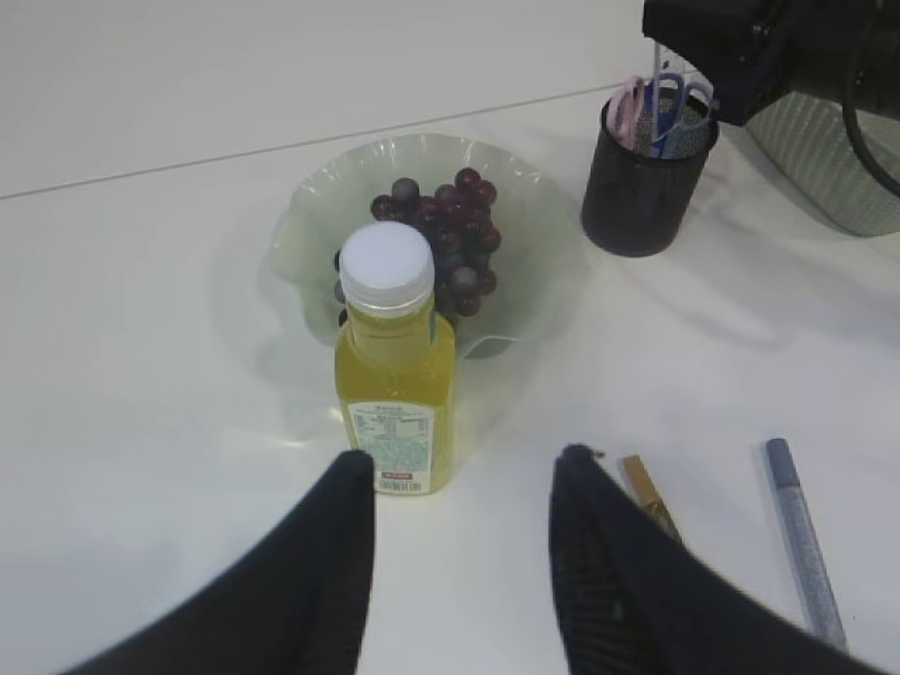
Would a left-to-right scan of this photo reach the bottle at <395, 357> before the scissors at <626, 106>?
[a] yes
[b] no
[a] yes

Looking from the camera, should the label 'the grape at <467, 179> is on the right of the scissors' be rejected?
[a] no
[b] yes
[b] yes

